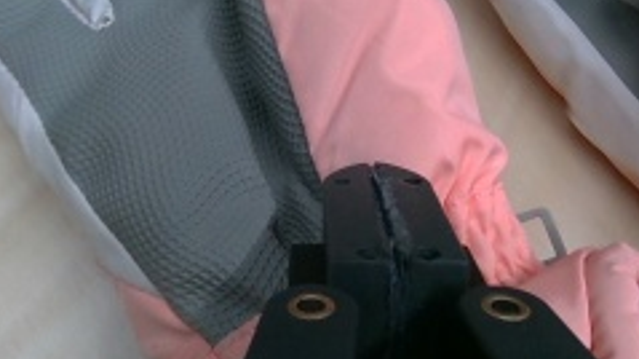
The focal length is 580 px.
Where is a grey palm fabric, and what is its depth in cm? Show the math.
Location: (135, 73)
Endpoints: (15, 128), (276, 58)
Span in the image = √((276 − 15)² + (128 − 58)²) = 270 px
Real span ≈ 6.3 cm
Depth = focal length × real span / span in the image = 580 × 6.3 / 270 = 13.5 cm
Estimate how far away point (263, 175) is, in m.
0.13
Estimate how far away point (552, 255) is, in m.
0.15
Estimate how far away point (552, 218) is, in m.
0.15
